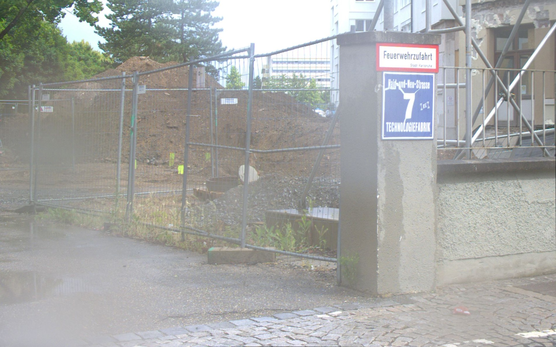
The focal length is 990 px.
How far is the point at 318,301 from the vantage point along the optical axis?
288 inches

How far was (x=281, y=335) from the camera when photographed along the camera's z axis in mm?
6319

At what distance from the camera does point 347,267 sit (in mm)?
8747

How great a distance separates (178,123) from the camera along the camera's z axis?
30.7m

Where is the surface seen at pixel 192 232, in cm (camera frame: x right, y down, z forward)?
(-89, 66, 1054)

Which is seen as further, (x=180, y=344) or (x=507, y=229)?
(x=507, y=229)

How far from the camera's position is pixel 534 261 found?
26.9ft

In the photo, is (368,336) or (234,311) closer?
(368,336)

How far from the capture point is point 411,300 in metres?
7.40

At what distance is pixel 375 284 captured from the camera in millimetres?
7372

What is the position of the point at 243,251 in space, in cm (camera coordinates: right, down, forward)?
(-30, 74, 911)

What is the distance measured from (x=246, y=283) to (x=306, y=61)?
1938 mm

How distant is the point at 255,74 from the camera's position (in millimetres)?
9407

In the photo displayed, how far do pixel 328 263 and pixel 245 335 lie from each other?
2.67 m

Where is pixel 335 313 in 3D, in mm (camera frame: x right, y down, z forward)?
(423, 1021, 7104)

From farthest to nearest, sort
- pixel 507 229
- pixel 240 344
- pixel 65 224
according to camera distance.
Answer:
pixel 65 224 → pixel 507 229 → pixel 240 344

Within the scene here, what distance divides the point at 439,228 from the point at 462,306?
619 mm

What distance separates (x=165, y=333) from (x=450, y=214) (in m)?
2.56

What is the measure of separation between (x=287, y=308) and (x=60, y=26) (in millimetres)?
31589

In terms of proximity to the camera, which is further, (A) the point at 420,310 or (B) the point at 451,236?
(B) the point at 451,236

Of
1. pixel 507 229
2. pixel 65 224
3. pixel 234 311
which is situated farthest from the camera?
pixel 65 224

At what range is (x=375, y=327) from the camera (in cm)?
653

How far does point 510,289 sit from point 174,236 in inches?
166
